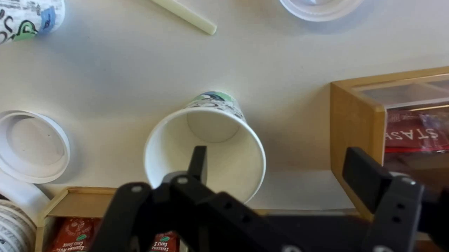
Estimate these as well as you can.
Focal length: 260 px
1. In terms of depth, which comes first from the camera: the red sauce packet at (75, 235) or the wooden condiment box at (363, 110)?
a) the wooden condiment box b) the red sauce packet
a) the wooden condiment box
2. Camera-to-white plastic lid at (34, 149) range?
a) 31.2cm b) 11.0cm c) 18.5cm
a) 31.2cm
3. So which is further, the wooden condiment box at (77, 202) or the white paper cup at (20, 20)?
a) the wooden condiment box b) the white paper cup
a) the wooden condiment box
